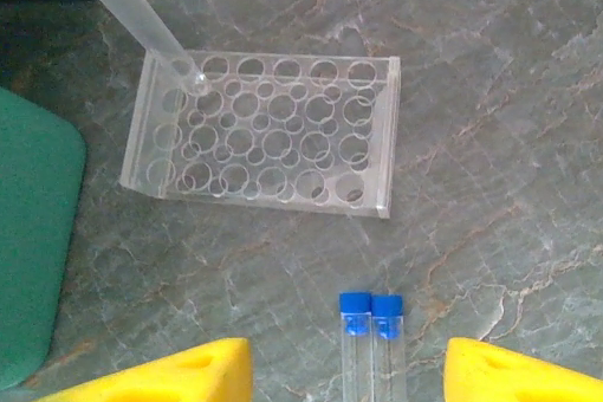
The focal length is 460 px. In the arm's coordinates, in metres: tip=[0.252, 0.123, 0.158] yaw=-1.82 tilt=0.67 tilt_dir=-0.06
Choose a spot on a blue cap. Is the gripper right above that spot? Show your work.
Blue cap: pixel (355, 303)
Where the gripper would land: (391, 315)
Error right in the image ~ -0.017 m
Error up in the image ~ 0.006 m
Image right, in the arm's axes = (cos(yaw), sin(yaw)) = (cos(-1.82), sin(-1.82)) = (-0.247, -0.969)
Image up, in the arm's axes = (-sin(yaw), cos(yaw)) = (0.969, -0.247)
Move = error right * image right + error up * image up = -0.017 * (-0.247, -0.969) + 0.006 * (0.969, -0.247) = (0.010, 0.015) m
Target = tip + move = (0.252, 0.123) + (0.010, 0.015) = (0.262, 0.138) m
Length of the move = sqrt(0.010**2 + 0.015**2) = 0.018 m
Lined up (within 0.02 m)? 0.018 < 0.02, so yes
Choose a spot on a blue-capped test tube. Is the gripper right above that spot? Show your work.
Blue-capped test tube: pixel (357, 349)
Where the gripper would land: (391, 315)
Error right in the image ~ -0.017 m
Error up in the image ~ -0.018 m
Image right, in the arm's axes = (cos(yaw), sin(yaw)) = (cos(-1.82), sin(-1.82)) = (-0.247, -0.969)
Image up, in the arm's axes = (-sin(yaw), cos(yaw)) = (0.969, -0.247)
Move = error right * image right + error up * image up = -0.017 * (-0.247, -0.969) + (-0.018) * (0.969, -0.247) = (-0.013, 0.021) m
Target = tip + move = (0.252, 0.123) + (-0.013, 0.021) = (0.239, 0.144) m
Length of the move = sqrt((-0.013)**2 + 0.021**2) = 0.025 m
Lined up (within 0.02 m)? 0.025 >= 0.02, so no
